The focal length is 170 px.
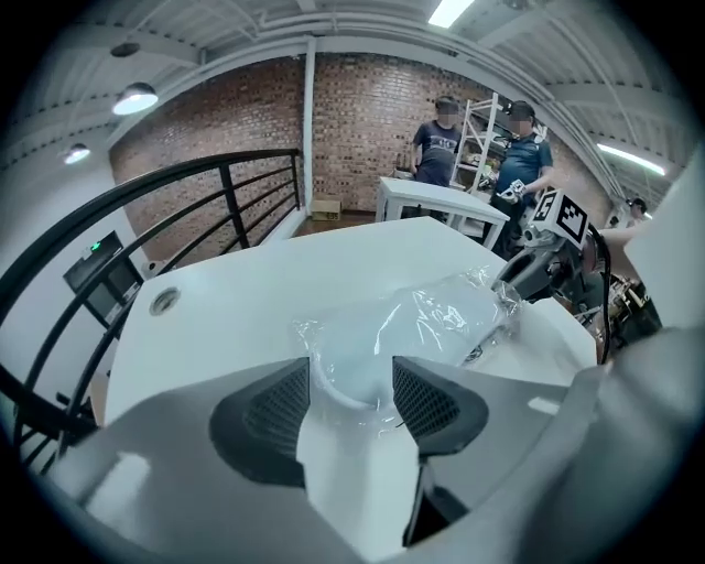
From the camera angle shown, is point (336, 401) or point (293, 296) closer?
point (336, 401)

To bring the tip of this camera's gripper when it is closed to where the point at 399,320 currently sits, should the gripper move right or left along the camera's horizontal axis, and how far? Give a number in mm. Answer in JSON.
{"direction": "right", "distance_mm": 51}

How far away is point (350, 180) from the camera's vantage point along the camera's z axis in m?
2.278

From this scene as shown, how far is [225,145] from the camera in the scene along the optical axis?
1.786 m

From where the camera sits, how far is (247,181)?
3.537 feet

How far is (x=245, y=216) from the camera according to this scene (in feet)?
8.454

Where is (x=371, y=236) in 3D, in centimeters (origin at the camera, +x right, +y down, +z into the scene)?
(4.5, -9.4, 37.4)

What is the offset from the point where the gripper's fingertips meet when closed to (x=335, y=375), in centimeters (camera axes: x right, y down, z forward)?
(-2.4, 4.2, 3.8)

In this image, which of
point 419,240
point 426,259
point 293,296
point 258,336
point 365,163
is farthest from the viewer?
point 365,163

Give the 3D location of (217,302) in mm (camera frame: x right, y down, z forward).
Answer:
(-194, 36, 202)

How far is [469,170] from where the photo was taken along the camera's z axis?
1.892 metres

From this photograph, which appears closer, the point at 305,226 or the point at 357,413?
the point at 357,413

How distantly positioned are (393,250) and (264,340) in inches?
10.91

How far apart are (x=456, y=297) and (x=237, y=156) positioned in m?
1.439

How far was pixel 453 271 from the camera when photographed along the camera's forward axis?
29.5cm

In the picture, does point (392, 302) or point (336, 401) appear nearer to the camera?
point (336, 401)

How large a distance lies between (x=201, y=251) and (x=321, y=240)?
3.889 m

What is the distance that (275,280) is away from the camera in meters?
0.246

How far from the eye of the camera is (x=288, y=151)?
1666 millimetres

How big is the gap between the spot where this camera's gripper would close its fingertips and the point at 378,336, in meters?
0.077

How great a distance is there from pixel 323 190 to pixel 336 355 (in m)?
2.659

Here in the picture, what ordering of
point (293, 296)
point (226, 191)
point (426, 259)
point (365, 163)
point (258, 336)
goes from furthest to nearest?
point (365, 163) → point (226, 191) → point (426, 259) → point (293, 296) → point (258, 336)

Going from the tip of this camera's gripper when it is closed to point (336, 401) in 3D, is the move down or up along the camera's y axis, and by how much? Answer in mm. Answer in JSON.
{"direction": "down", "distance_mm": 59}

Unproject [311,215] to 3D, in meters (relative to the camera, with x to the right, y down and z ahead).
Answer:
(-0.619, -0.945, 2.411)

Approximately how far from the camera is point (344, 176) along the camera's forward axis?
2246mm

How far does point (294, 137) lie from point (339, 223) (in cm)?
141.4

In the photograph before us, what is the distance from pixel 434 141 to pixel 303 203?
1.983 meters
